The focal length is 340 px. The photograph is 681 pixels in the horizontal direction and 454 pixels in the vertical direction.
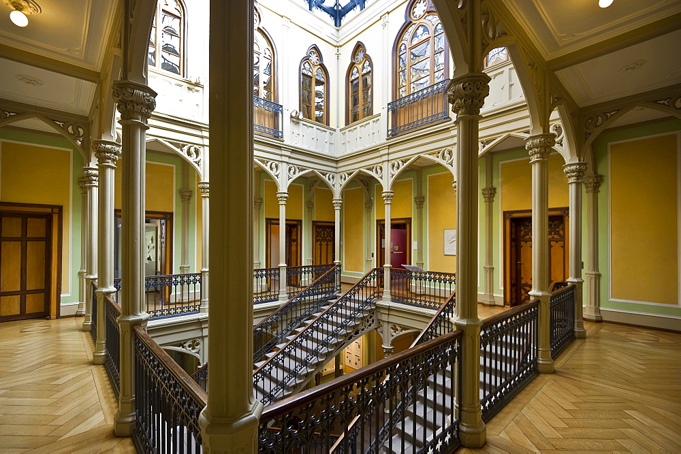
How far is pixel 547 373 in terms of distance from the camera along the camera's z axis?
466cm

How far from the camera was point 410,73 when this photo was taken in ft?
30.8

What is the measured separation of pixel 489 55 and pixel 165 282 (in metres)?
9.58

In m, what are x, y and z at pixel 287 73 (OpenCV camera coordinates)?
(-1.56, -4.49, 9.90)

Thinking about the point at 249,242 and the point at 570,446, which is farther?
the point at 570,446

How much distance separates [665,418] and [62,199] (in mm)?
11518

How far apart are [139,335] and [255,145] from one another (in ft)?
21.9

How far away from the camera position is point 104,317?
4.77 metres

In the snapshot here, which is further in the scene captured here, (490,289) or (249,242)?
(490,289)

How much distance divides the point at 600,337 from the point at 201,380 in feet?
26.6

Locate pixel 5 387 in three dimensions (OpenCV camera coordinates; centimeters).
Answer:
(-409, 197, 414)

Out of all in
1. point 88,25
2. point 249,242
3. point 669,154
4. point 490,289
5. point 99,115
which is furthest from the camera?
point 490,289

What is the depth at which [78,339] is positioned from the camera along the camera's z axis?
611 cm

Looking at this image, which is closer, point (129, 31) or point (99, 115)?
point (129, 31)

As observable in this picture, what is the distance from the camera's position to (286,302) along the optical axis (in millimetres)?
9250

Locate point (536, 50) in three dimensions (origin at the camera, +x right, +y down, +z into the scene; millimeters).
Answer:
(2590, -2333, 4484)

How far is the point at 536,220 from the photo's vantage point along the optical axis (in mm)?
4812

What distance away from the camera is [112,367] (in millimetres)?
4312

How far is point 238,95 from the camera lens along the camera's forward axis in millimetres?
1729

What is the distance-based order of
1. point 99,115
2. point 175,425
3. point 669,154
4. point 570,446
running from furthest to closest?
point 669,154 > point 99,115 > point 570,446 > point 175,425

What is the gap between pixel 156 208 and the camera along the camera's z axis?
31.9 feet

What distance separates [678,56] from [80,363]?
9227mm

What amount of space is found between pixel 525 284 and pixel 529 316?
16.7 feet
